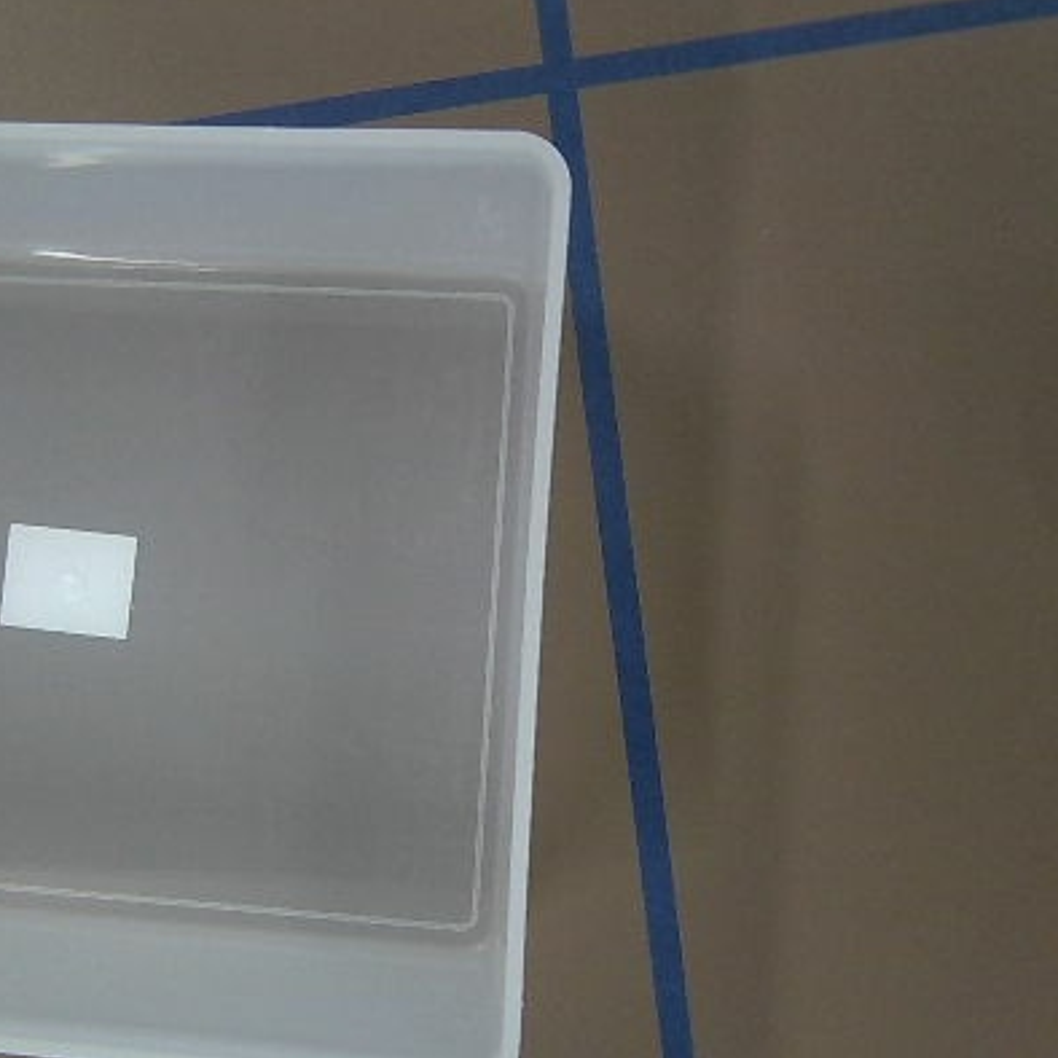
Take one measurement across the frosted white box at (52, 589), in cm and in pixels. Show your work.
Real size ≈ 24.0 cm
Opposite edges: (45, 1052), (61, 126)
Size in the image = √((61 − 45)² + (1052 − 126)²) = 926 px
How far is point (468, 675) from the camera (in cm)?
41.0
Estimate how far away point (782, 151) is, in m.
0.401
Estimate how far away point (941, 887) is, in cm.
39.3
